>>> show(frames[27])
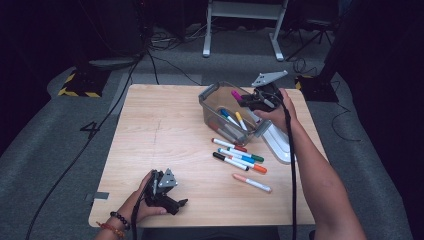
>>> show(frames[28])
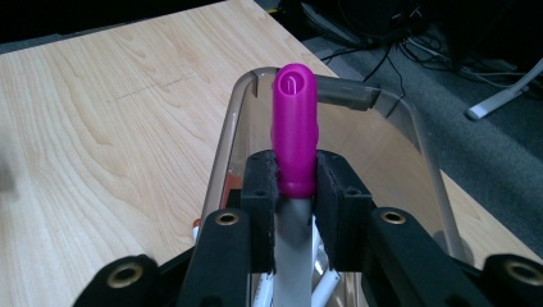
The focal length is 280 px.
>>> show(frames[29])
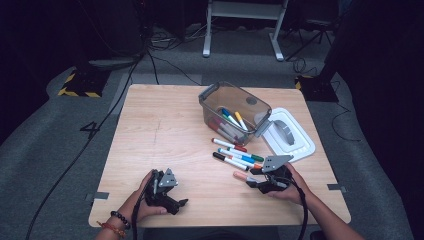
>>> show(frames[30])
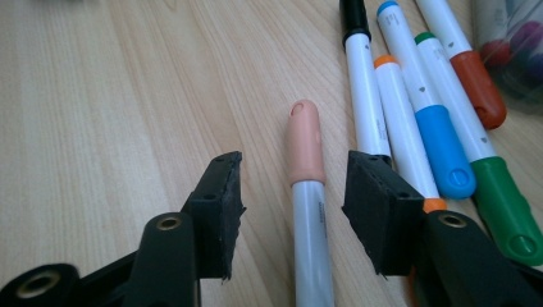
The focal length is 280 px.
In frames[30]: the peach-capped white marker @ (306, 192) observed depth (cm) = 12
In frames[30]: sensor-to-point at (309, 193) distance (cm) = 12
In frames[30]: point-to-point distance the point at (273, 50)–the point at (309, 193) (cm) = 10
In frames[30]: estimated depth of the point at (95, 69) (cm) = 17
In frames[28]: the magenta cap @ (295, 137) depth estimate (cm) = 10
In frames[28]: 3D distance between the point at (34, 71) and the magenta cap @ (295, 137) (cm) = 45
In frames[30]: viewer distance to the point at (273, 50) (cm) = 18
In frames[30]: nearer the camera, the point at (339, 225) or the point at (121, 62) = point at (339, 225)
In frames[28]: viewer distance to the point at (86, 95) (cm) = 37
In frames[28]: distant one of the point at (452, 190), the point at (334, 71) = point at (334, 71)
